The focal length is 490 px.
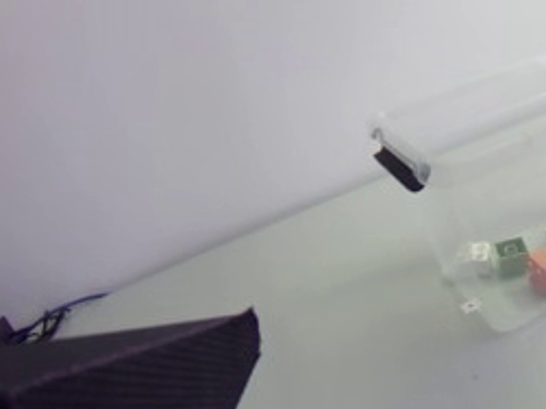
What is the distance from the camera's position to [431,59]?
730 millimetres

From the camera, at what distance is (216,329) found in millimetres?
89

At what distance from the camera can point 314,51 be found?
2.335 feet

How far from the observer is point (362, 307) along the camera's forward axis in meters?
0.50

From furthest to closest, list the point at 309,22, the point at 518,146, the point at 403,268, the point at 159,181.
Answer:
the point at 159,181, the point at 309,22, the point at 403,268, the point at 518,146

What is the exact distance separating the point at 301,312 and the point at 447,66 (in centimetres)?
46.4

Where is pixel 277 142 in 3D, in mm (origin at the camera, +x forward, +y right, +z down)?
(755, 5, -94)

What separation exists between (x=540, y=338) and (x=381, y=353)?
14.5 centimetres

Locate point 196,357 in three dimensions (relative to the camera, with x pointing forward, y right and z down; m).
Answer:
(0.082, -0.014, 0.026)

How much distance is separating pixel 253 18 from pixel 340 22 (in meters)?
0.13

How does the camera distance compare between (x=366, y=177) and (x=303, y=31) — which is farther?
(x=366, y=177)

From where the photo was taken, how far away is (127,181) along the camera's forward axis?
0.75 meters

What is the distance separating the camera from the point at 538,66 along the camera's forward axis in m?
0.46

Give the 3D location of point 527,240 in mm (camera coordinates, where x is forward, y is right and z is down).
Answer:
(344, 195, 29)

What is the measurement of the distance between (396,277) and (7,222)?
0.64 m

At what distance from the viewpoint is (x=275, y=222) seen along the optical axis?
78.7 centimetres

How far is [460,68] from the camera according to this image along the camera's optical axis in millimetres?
738

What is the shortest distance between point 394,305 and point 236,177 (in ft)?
1.21

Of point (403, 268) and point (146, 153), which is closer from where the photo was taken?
point (403, 268)

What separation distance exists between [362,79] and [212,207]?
0.31 m

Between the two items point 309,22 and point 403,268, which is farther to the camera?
point 309,22

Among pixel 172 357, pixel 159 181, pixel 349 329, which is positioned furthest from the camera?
pixel 159 181

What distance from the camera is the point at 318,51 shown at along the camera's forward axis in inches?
28.03
